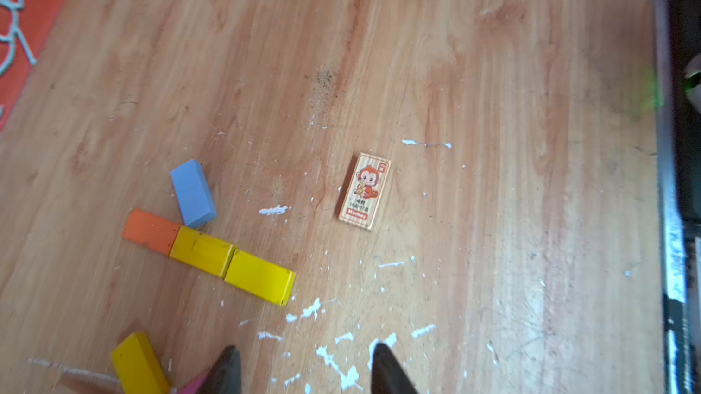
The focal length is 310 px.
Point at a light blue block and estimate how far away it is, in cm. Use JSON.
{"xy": [190, 182], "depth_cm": 31.7}
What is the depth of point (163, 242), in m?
0.307
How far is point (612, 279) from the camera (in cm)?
22.5
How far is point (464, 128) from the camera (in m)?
0.283
